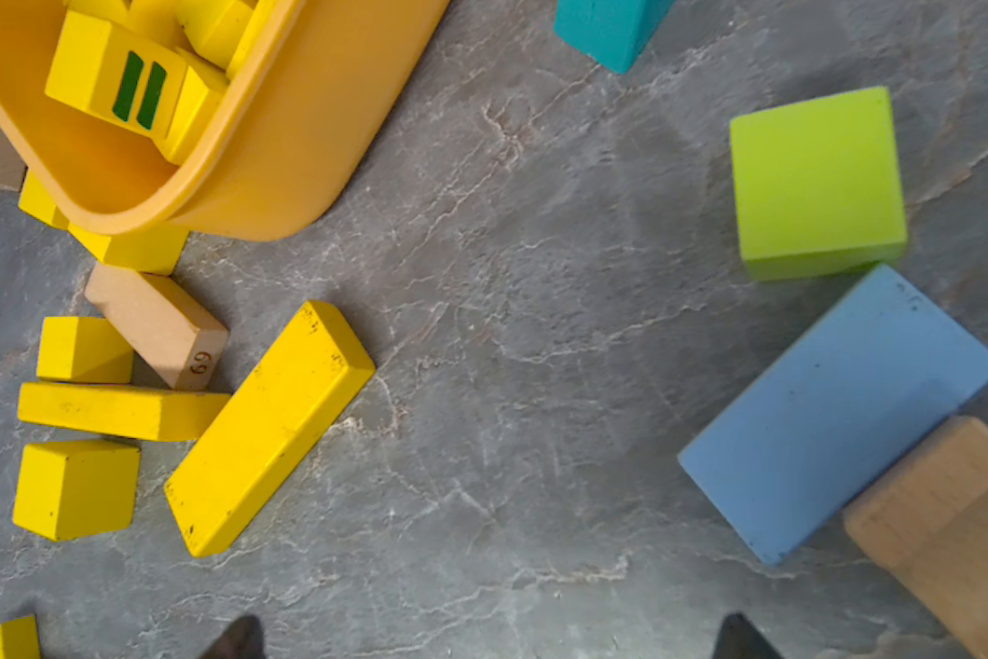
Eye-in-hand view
If you covered the left half of this photo with your hand, would most of the wide yellow block at (313, 371) still be visible?
A. yes
B. no

B

If a spotlight sweeping sideways lit the wide yellow block at (313, 371) first and then the small yellow cube at (3, 654), which way was it moving, right or left?
A. left
B. right

A

